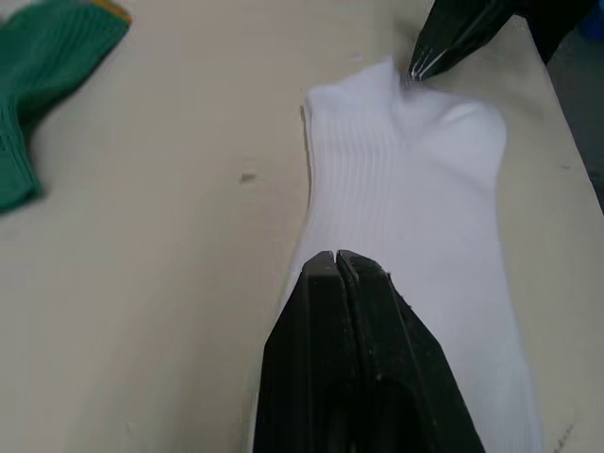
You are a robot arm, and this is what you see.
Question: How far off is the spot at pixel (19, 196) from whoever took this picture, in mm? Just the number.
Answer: 159

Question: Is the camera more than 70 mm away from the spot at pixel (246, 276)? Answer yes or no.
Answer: Yes.

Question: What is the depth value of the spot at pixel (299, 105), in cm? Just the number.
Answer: 20.2

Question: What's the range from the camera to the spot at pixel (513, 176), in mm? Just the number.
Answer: 176

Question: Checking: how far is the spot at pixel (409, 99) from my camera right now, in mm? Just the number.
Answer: 205

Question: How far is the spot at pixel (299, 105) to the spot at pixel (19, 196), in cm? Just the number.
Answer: 13.8

